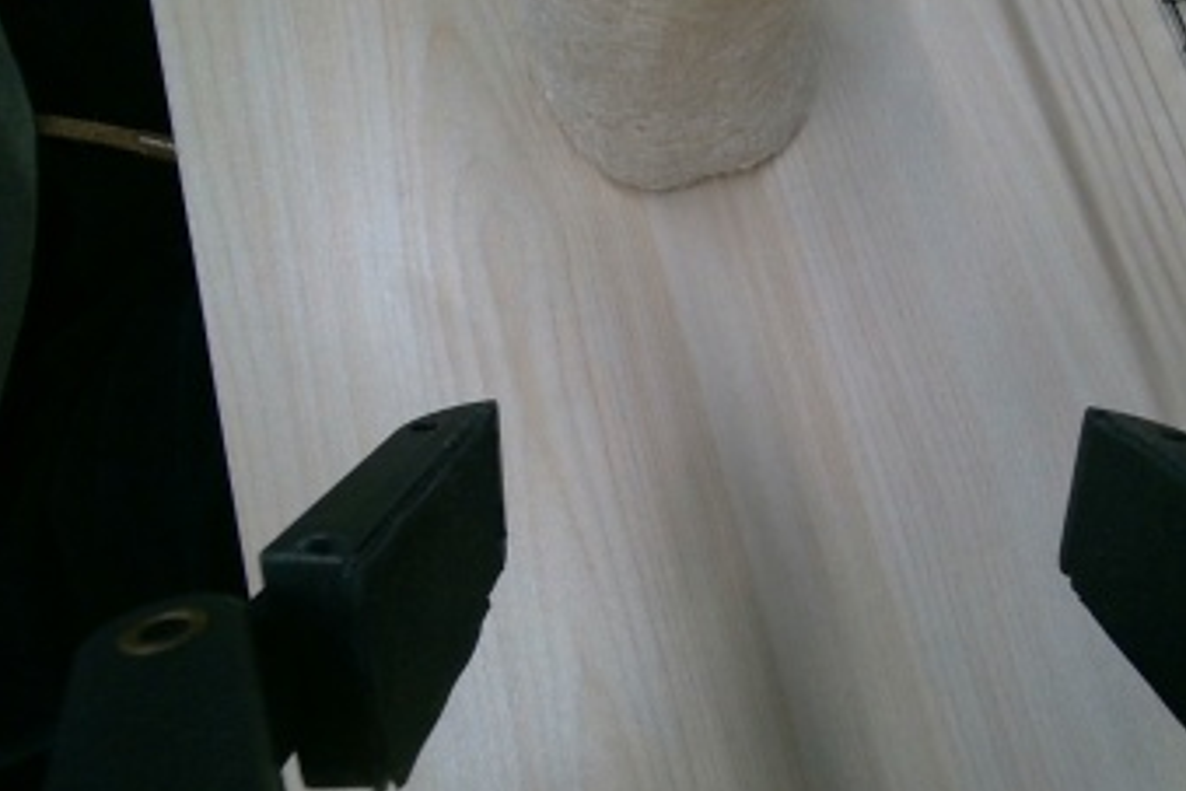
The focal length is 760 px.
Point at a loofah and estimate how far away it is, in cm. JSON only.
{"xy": [669, 47], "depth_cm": 13.3}
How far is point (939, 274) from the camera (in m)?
0.176
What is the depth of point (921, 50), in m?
0.187
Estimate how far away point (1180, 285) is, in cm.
17.5
